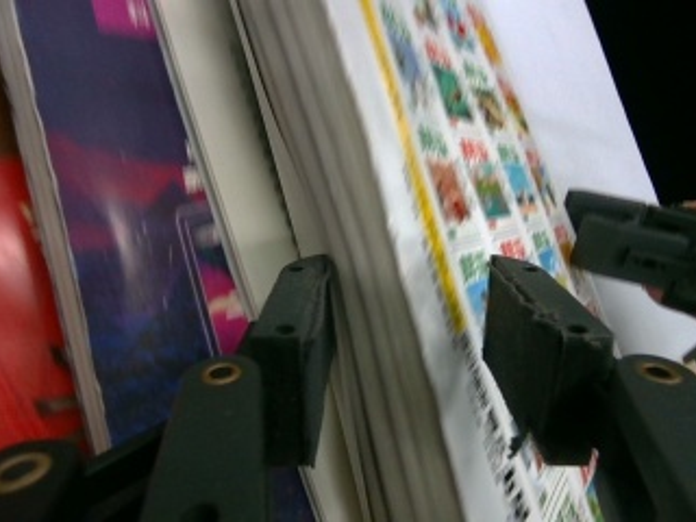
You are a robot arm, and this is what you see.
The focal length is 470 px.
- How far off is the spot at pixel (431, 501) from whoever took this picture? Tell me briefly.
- Along the camera's viewing axis, the spot at pixel (431, 501) is 10.2 cm out.
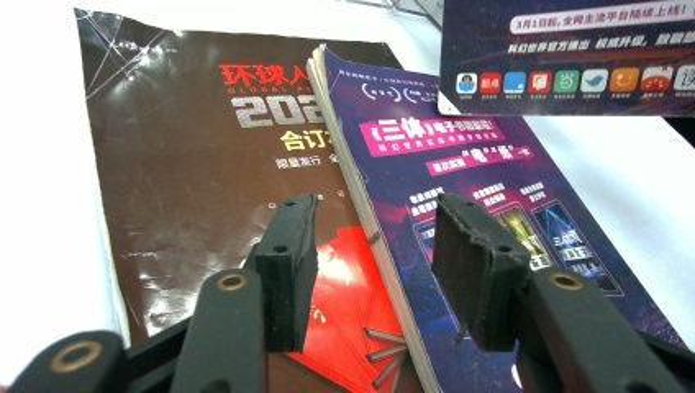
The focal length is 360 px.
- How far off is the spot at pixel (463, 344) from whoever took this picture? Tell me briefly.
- Along the camera's viewing axis, the spot at pixel (463, 344) is 15.6 cm out.
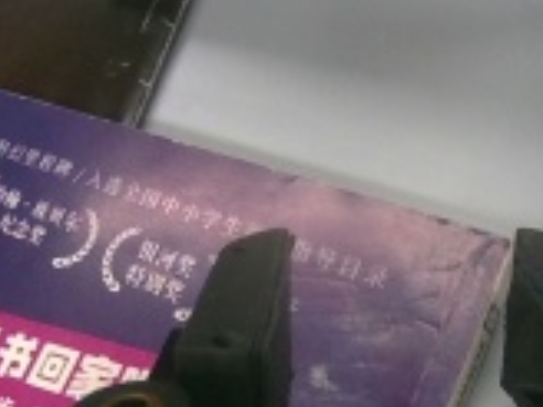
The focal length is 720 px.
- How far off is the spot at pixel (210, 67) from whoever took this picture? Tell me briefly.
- Along the camera's viewing axis, the spot at pixel (210, 67) is 17.5 cm out.
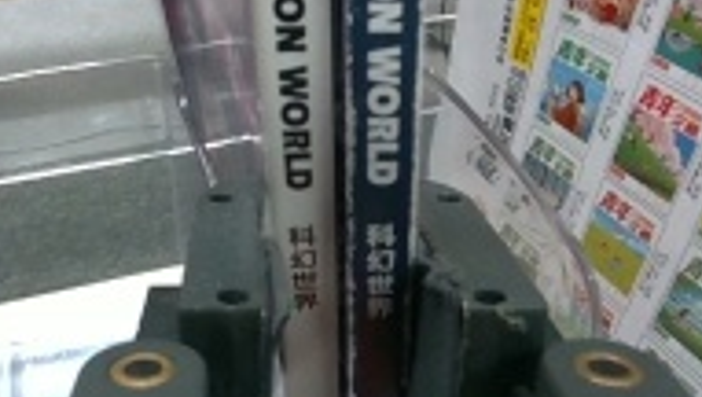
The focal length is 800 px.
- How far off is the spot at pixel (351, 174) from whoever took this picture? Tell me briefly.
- Along the camera's viewing axis, the spot at pixel (351, 174) is 8.0 cm out.
